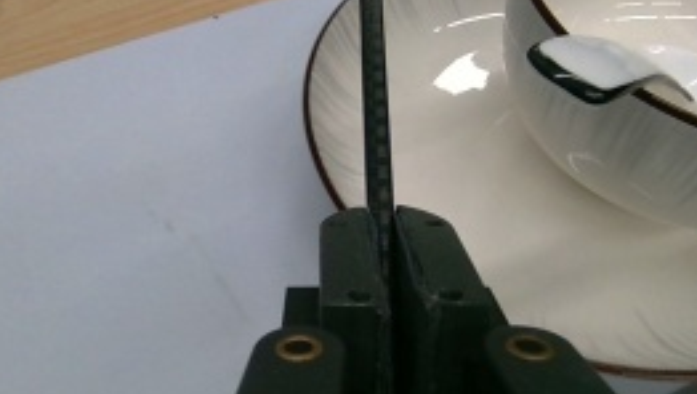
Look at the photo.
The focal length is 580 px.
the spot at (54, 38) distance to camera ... 27.4cm
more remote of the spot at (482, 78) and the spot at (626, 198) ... the spot at (482, 78)
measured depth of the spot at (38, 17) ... 28.3cm
